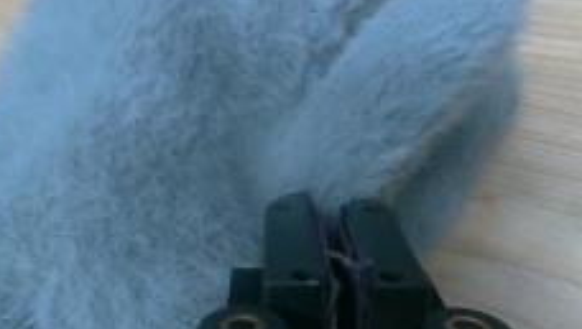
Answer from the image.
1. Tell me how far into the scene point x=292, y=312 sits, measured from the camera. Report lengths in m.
It's about 0.08 metres away.
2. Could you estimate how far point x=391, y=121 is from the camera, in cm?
Depth: 12 centimetres.
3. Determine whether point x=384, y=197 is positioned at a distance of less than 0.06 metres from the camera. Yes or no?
No
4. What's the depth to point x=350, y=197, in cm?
Somewhere near 11 centimetres.
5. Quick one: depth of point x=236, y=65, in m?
Depth: 0.16 metres.
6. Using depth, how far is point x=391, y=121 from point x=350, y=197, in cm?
Looks like 2 centimetres.
